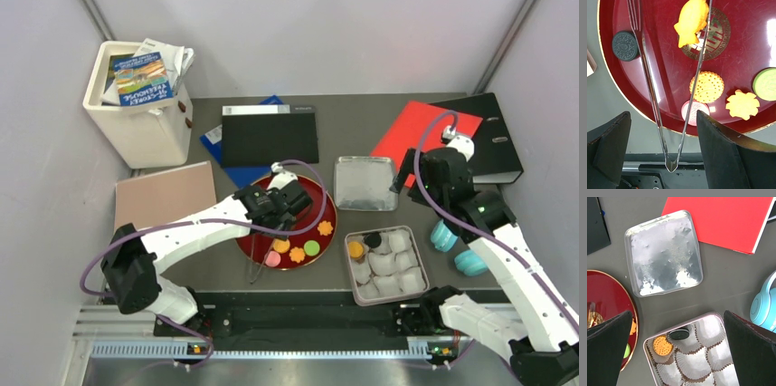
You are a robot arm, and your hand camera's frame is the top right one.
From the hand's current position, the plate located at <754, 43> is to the right.
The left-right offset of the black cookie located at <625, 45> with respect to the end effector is 57 millimetres left.
